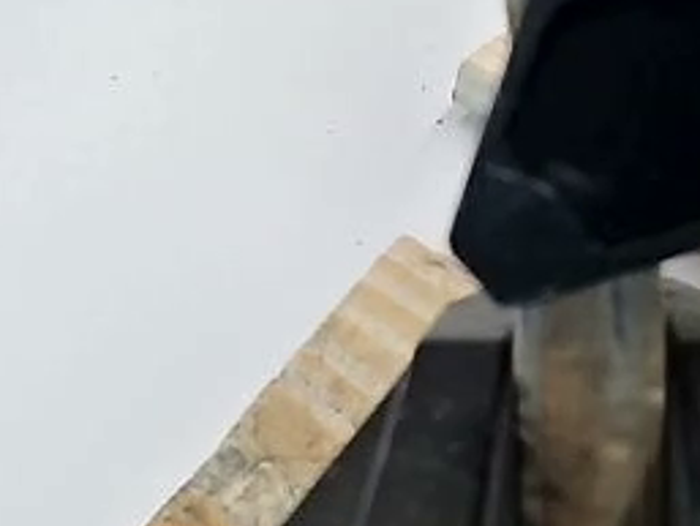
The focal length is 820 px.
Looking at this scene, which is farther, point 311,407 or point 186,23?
point 186,23

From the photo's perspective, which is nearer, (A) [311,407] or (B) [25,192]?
(A) [311,407]

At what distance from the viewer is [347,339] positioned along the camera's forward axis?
0.607 ft

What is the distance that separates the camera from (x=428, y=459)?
0.219 feet

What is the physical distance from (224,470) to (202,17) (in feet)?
0.503

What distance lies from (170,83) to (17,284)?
6.9 centimetres

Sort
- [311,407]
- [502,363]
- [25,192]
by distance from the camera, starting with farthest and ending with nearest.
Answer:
[25,192], [311,407], [502,363]

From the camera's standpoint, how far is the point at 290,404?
0.587ft

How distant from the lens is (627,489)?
0.067 meters

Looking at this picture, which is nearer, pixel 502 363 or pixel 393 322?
pixel 502 363

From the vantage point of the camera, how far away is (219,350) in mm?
217

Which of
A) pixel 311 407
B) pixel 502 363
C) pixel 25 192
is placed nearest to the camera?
pixel 502 363

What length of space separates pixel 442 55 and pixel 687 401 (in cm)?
20.6

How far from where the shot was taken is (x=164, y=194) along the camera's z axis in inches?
9.46

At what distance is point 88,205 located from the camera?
241 mm

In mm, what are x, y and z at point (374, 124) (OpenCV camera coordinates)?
(7, -41, 246)

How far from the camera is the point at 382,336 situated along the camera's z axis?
18.5 centimetres

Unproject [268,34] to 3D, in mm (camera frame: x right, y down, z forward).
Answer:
(-24, -71, 267)

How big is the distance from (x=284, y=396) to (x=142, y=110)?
0.371 feet

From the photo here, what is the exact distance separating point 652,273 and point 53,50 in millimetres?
239

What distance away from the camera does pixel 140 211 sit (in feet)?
0.783

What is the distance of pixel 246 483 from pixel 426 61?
0.140 meters

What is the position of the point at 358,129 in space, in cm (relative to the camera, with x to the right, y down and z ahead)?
(0.3, -3.9, 24.6)
